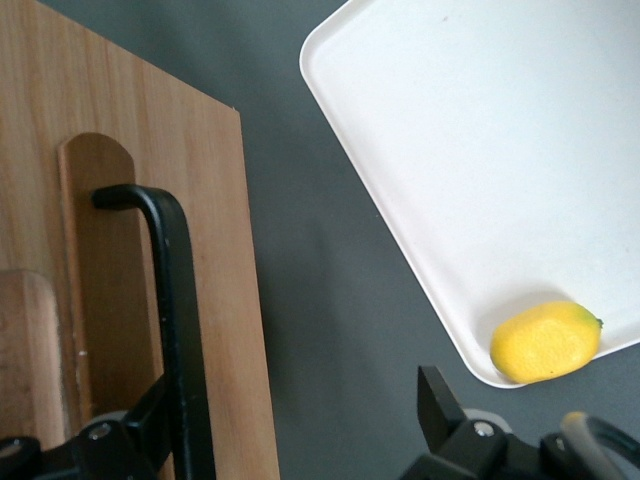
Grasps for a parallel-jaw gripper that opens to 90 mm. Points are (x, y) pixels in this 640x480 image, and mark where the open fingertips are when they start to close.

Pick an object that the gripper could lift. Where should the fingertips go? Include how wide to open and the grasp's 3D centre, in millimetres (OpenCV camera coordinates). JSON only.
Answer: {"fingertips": [[531, 289], [542, 384]], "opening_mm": 79, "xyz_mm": [175, 80, 316]}

